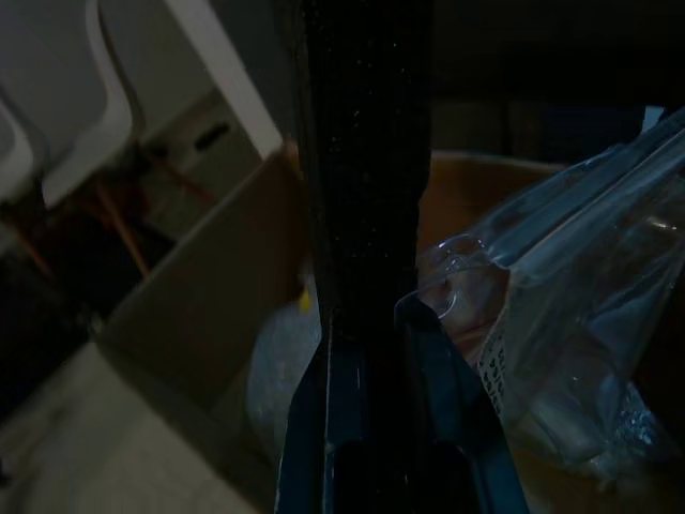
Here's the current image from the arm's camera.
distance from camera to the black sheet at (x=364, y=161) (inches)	3
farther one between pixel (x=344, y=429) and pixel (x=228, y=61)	pixel (x=228, y=61)
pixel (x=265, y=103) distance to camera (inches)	37
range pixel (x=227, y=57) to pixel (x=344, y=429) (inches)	37
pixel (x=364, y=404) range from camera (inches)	3
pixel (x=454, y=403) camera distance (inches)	3
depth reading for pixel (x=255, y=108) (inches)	38
